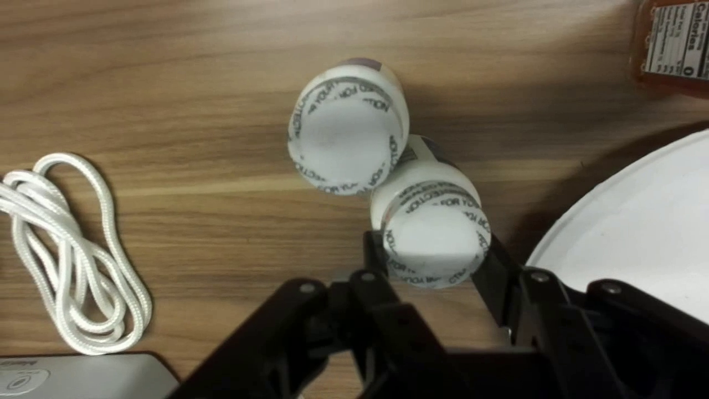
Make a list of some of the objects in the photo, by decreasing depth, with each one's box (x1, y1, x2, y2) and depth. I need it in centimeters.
gray plastic device: [0, 354, 178, 399], 27.1 cm
white rope: [0, 153, 152, 355], 25.8 cm
white plate: [527, 130, 709, 323], 22.6 cm
brown sauce bottle: [630, 0, 709, 99], 16.5 cm

